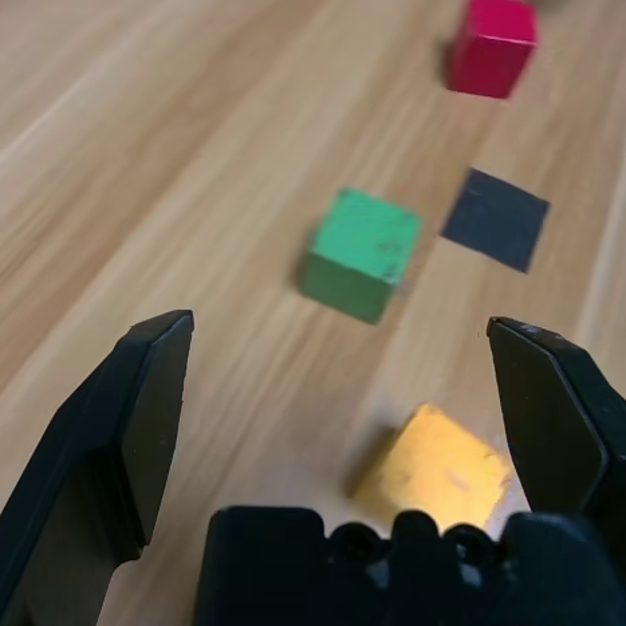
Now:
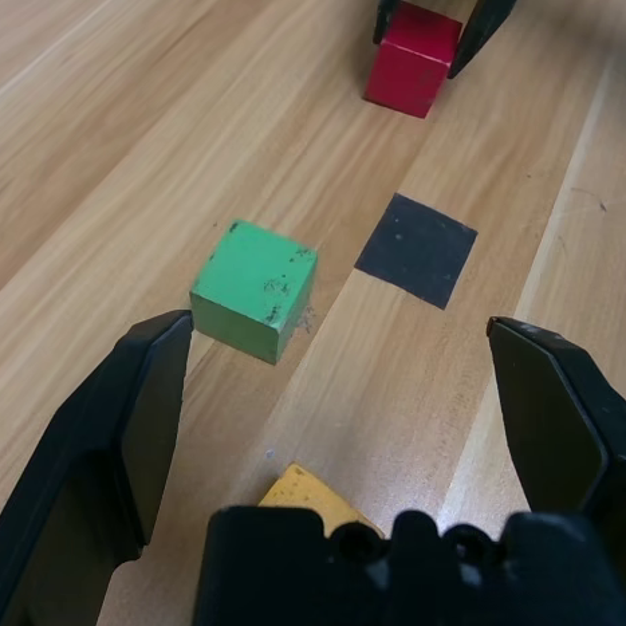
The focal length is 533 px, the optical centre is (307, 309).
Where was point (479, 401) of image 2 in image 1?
hidden
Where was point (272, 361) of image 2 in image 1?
[374, 321]
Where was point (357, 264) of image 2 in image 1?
[441, 233]
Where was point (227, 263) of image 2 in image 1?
[340, 226]
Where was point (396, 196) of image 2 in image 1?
[471, 170]
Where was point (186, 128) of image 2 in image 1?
[269, 108]
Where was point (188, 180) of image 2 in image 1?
[275, 156]
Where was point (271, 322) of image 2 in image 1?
[388, 278]
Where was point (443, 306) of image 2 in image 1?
[525, 271]
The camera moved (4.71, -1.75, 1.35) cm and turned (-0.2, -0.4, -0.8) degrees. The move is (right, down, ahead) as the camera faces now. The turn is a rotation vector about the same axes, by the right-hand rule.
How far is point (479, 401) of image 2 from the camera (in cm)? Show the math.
In image 1: hidden, so can't triangulate
Depth ~ 23.0 cm
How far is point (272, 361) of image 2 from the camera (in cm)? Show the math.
In image 1: (374, 321)
Lens distortion: small
Corrected for the turn = (374, 321) rotated by (0.2, 0.4, 0.8) degrees = (378, 320)
Disparity in x = 378 - 272 = 106 px
Pixels from centre = 378 - 307 = 71 px
Depth = (focal length * move right - pixels from centre * move ahead) / disparity = (533 * 4.71 - 71 * 1.35) / 106 = (2510.43 - 95.85) / 106 = 2414.58 / 106 = 22.8 cm
